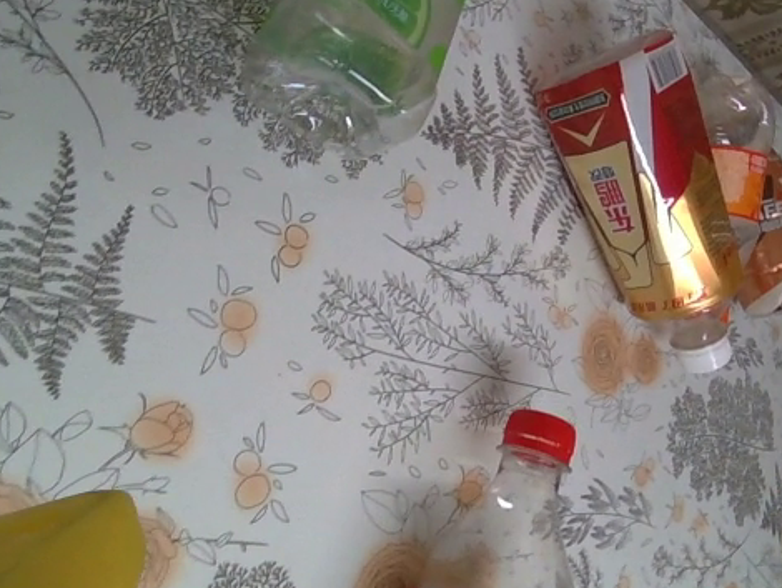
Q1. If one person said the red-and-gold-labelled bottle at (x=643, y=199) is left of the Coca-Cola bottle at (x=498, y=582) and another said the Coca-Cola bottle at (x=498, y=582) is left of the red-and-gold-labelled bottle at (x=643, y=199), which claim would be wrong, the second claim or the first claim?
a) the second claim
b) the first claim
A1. b

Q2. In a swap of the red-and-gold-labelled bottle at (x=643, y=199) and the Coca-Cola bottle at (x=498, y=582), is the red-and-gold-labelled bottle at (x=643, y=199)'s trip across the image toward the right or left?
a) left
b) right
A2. a

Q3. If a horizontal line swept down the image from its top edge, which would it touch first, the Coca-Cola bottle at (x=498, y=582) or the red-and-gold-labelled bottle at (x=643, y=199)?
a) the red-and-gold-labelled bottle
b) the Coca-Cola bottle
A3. a

